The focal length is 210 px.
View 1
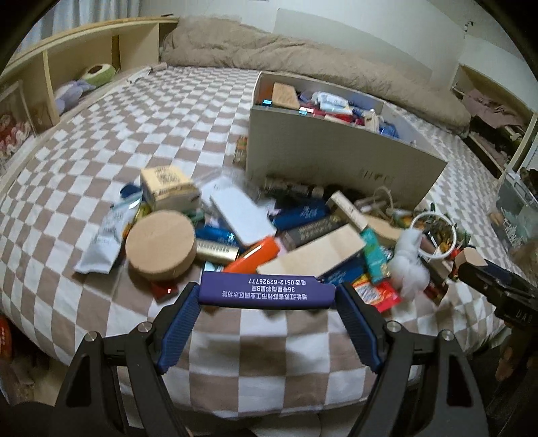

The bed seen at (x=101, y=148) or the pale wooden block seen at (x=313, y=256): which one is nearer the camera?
Going with the pale wooden block.
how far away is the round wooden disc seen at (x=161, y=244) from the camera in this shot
The camera is 15.8 cm from the round wooden disc seen at (x=161, y=244).
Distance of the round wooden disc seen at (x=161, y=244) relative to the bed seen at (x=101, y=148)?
Roughly 28.5 cm.
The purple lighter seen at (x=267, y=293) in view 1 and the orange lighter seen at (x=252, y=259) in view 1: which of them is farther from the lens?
The orange lighter.
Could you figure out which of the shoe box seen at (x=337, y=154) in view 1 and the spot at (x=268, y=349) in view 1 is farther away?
It would be the shoe box seen at (x=337, y=154) in view 1.
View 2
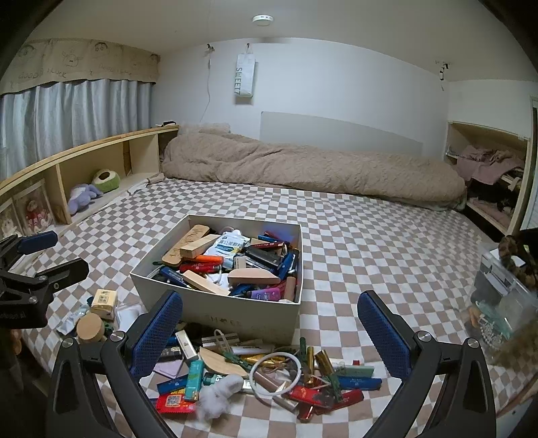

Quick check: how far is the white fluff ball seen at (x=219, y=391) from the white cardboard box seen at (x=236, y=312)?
Straight line: 12.8 cm.
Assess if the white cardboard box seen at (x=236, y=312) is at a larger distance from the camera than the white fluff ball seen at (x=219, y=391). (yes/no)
yes
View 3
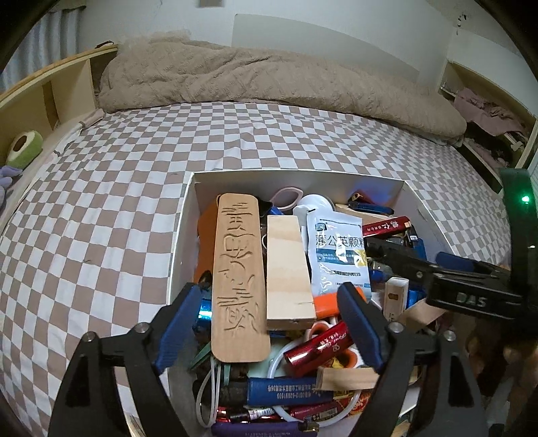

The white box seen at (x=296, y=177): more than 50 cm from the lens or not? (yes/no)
no
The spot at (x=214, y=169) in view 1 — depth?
Roughly 28.0 cm from the viewpoint.
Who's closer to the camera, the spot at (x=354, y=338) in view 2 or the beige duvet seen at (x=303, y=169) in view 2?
The spot at (x=354, y=338) in view 2 is in front.
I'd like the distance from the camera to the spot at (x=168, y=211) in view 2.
Looks like 75.5 cm.
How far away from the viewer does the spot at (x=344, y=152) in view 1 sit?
Somewhere near 22.6 cm.
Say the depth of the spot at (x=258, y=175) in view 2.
It's about 107.5 cm away.
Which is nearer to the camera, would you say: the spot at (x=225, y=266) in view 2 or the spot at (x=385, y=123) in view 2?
The nearer one is the spot at (x=225, y=266) in view 2.
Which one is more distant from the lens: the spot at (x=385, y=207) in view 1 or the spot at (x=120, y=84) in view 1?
The spot at (x=120, y=84) in view 1.
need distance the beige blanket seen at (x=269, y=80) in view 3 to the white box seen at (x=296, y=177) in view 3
~63.8 cm
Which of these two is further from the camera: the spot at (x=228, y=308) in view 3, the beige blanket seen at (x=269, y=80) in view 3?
My answer is the beige blanket seen at (x=269, y=80) in view 3.
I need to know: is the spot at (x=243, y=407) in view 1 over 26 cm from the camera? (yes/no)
no
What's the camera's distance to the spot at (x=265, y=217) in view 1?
It's roughly 21.2 cm from the lens.
